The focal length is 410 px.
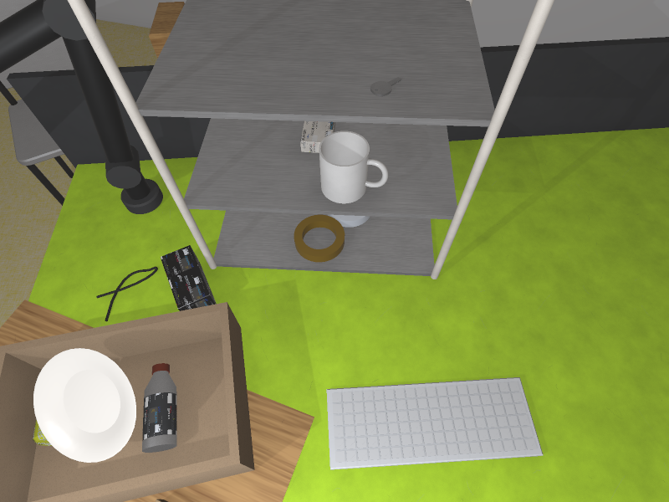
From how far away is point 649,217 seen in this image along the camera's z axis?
3.152 ft

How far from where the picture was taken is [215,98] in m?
0.559

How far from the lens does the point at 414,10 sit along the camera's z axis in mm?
677

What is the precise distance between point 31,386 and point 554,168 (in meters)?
1.238

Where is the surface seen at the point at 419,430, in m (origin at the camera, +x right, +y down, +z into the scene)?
(0.146, 0.309, 0.700)

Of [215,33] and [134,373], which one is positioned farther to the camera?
[134,373]

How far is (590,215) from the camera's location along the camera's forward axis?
0.965 meters

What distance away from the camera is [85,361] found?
63.8 centimetres

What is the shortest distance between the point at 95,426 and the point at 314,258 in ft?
1.593

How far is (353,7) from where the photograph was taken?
2.247 feet

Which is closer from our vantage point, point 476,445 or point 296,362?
point 476,445

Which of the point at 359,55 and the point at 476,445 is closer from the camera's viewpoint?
the point at 359,55

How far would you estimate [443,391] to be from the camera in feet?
2.409

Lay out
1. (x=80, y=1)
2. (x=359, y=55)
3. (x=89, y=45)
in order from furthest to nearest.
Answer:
(x=89, y=45)
(x=359, y=55)
(x=80, y=1)

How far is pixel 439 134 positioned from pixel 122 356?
758mm

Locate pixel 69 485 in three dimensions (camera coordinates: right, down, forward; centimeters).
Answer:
(-43.8, 38.8, 67.2)

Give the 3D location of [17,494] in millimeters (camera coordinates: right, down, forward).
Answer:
(-502, 385, 643)

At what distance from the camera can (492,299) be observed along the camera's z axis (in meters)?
0.850

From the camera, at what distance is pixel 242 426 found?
65.4 centimetres

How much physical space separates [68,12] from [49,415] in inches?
24.58

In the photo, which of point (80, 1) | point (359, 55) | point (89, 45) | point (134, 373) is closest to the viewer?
point (80, 1)

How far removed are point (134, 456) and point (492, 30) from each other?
256.8cm

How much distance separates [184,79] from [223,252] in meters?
0.411
